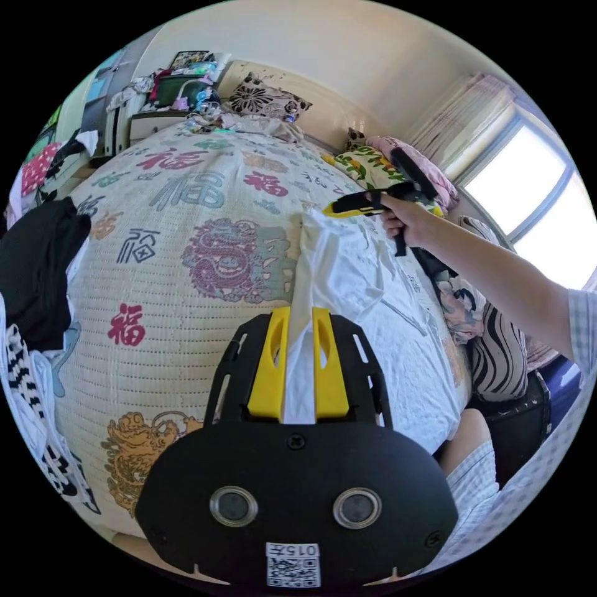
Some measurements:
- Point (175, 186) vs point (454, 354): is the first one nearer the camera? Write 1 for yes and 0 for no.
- 1
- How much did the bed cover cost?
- The photo can't show that.
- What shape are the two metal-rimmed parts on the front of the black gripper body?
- They are round.
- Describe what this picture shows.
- A person in a bedroom is using black-and-yellow grippers to handle a piece of white fabric on a bed with a patterned cover, with clothes and pillows around it.
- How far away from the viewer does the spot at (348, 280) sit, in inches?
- 14.5 inches
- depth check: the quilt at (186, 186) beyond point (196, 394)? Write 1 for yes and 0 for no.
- 1
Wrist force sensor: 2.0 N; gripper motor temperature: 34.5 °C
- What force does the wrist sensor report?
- 2.0 N
